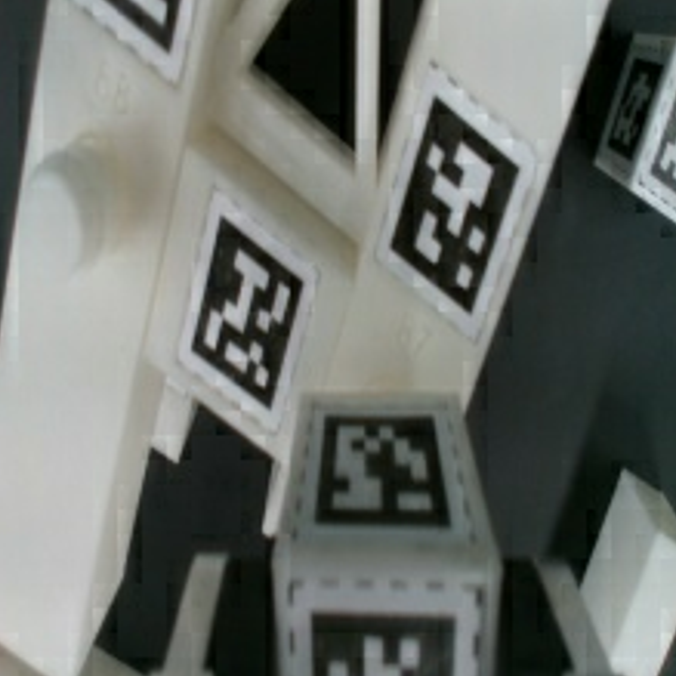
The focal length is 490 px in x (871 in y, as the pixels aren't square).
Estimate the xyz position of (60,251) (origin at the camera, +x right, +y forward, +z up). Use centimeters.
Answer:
(-5.4, 9.6, 1.0)

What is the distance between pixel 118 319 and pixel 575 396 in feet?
0.617

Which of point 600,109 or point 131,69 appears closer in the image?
point 131,69

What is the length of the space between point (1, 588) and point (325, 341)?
9.6 cm

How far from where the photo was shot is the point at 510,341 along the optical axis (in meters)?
0.213

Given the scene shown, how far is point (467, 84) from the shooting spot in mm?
102

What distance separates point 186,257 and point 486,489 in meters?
0.163

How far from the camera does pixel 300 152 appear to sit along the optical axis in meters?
0.114

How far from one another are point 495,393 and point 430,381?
115 mm

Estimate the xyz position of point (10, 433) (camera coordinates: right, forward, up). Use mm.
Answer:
(-81, 123, -13)

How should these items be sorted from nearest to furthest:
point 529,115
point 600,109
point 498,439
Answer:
point 529,115
point 600,109
point 498,439

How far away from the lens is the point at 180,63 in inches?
4.08

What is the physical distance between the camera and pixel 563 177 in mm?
199

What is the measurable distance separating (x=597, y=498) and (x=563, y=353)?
45mm

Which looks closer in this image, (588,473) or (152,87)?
(152,87)

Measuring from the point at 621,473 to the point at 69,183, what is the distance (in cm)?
22.8

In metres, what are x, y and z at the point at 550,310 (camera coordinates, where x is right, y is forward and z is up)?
(0.092, 0.210, 0.007)

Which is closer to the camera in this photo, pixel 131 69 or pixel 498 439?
pixel 131 69

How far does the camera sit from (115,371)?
11.8 cm

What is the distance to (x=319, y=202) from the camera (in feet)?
0.379

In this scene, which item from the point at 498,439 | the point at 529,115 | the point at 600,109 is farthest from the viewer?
the point at 498,439

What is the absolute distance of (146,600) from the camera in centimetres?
25.0

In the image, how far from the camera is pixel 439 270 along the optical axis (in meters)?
0.109
